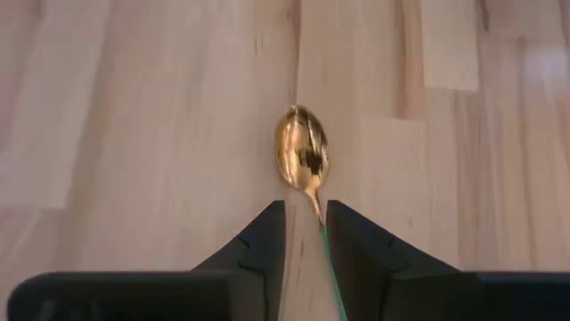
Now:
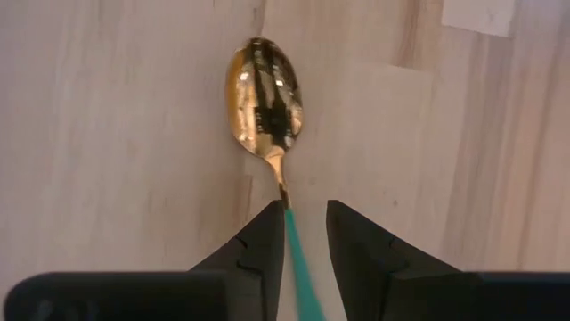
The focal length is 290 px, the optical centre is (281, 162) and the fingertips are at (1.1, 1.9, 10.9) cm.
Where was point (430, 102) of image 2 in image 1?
[427, 143]
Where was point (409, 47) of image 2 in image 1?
[404, 104]
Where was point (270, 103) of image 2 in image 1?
[305, 147]
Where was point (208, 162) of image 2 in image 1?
[263, 197]
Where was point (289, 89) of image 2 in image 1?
[318, 135]
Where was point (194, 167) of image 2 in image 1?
[252, 201]
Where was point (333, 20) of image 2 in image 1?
[345, 90]
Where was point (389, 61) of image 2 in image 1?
[390, 115]
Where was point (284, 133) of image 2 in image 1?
[318, 167]
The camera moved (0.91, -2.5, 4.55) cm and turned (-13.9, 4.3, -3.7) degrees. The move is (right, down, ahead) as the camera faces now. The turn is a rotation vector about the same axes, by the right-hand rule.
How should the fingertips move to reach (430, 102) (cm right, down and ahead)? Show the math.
Match in image 1: (427, 143)
Lens distortion: small
Corrected for the turn = (427, 143) rotated by (13.9, -4.3, 3.7) degrees = (409, 81)
Shift in x = 409 - 430 = -21 px
Pixels from centre = 409 - 281 = 128 px
Depth = (focal length * move right - pixels from centre * move ahead) / shift = (290 * 0.91 - 128 * 4.55) / (-21) = (263.9 - 582.4) / (-21) = -318.5 / (-21) = 15.2 cm
Right of the camera = (x - centre x) * depth / focal length = (430 - 281) * 15.2 / 290 = 7.8 cm
Down from the camera = (y - centre y) * depth / focal length = (102 - 162) * 15.2 / 290 = -3.1 cm
From the fingertips = (right, down, depth) - fingertips = (7.8, -3.1, 15.2) - (1.1, 1.9, 10.9) = (6.7, -5.0, 4.3) cm
Between the fingers? no
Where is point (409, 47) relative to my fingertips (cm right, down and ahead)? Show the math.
Match in image 1: (404, 104)
Lens distortion: small
Corrected for the turn = (404, 104) rotated by (13.9, -4.3, 3.7) degrees = (393, 37)
Shift in x = 393 - 409 = -16 px
Pixels from centre = 393 - 281 = 112 px
Depth = (focal length * move right - pixels from centre * move ahead) / shift = (290 * 0.91 - 112 * 4.55) / (-16) = (263.9 - 509.6) / (-16) = -245.7 / (-16) = 15.4 cm
Right of the camera = (x - centre x) * depth / focal length = (409 - 281) * 15.4 / 290 = 6.8 cm
Down from the camera = (y - centre y) * depth / focal length = (47 - 162) * 15.4 / 290 = -6.1 cm
From the fingertips = (right, down, depth) - fingertips = (6.8, -6.1, 15.4) - (1.1, 1.9, 10.9) = (5.7, -8.0, 4.5) cm
Between the fingers? no
